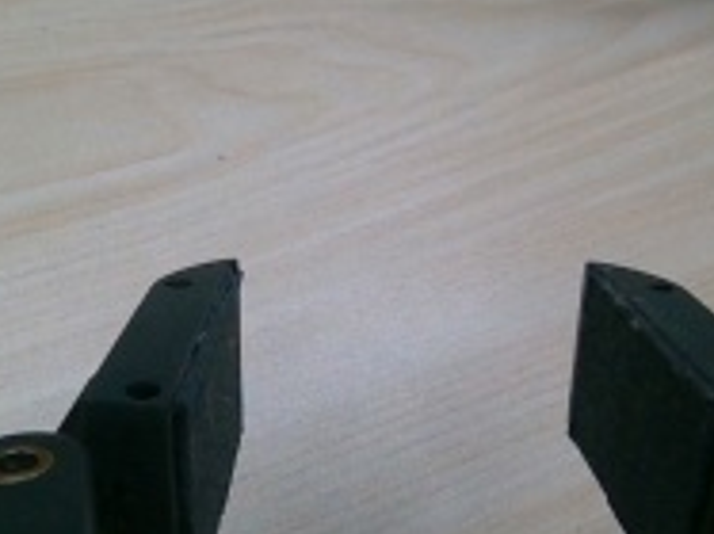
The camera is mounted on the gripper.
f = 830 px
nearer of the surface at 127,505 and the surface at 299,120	surface at 127,505
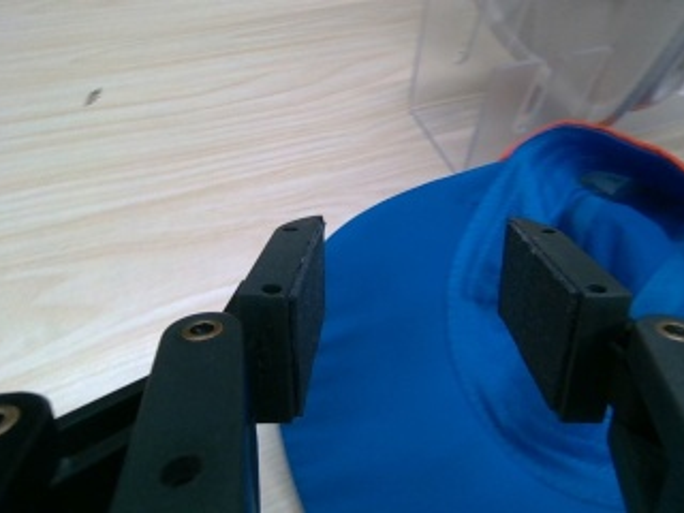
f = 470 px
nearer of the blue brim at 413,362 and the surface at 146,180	blue brim at 413,362
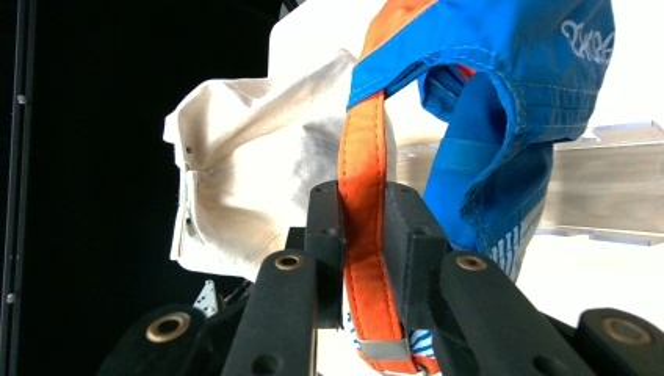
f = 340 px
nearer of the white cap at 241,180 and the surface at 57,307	white cap at 241,180
